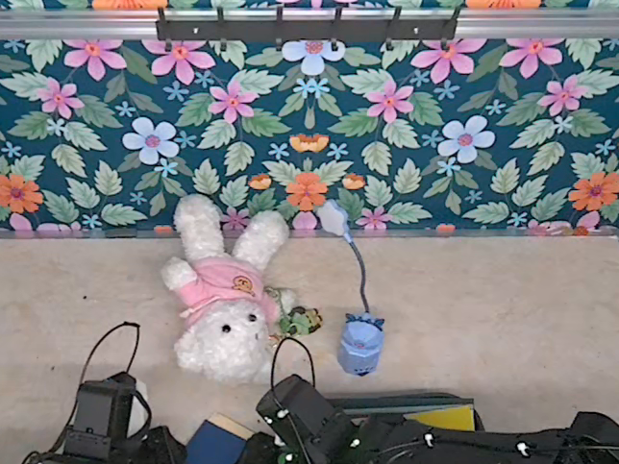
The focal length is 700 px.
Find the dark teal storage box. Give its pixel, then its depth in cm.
(396, 410), 92.3 cm
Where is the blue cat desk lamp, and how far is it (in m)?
(361, 339), 0.986 m
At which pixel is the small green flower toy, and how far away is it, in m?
(305, 322), 1.085 m
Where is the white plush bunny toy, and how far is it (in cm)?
(228, 310), 99.0 cm
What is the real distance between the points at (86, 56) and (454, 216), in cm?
66.2
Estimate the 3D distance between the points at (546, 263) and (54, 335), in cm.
82.5
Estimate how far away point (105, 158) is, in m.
1.147
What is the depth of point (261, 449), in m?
0.815
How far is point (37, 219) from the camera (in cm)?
124.0
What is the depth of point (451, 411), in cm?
92.8
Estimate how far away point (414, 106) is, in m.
1.072
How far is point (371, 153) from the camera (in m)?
1.139
